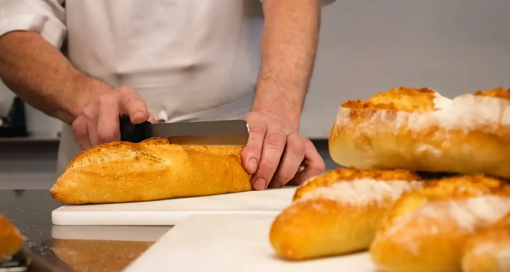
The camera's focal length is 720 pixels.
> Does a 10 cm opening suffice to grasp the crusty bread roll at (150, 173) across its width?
Yep.
